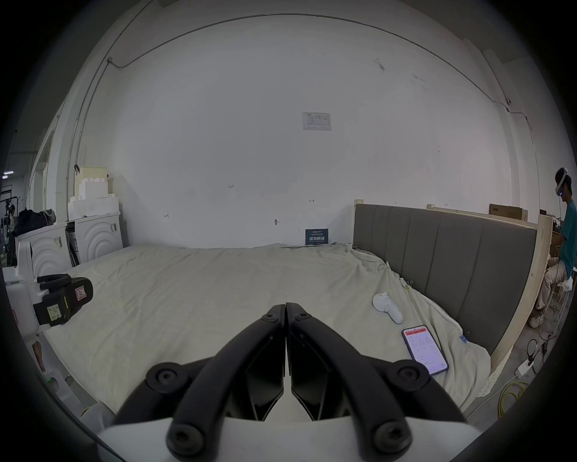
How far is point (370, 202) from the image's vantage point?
4.081ft

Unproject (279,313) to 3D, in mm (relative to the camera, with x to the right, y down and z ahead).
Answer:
(-6, 47, 90)

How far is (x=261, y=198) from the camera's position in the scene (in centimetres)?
124.1

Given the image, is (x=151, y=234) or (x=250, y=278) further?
(x=151, y=234)

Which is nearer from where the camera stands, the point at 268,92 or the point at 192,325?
the point at 192,325

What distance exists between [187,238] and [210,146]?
2.543 feet

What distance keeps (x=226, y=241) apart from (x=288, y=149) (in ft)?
2.776

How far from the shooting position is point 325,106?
3.647ft

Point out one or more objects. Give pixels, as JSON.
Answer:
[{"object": "headboard", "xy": [443, 249]}, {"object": "phone", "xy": [424, 349]}]

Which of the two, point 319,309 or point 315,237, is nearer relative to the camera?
point 319,309

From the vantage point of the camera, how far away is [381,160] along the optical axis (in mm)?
1185

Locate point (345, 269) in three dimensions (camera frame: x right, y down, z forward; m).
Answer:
(0.255, 0.173, 0.732)

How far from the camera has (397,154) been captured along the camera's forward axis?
3.849ft

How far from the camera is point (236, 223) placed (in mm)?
1267

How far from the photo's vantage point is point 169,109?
3.520ft

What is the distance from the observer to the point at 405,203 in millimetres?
1248

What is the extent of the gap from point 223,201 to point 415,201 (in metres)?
1.639

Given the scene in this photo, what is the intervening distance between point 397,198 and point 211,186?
1.520m
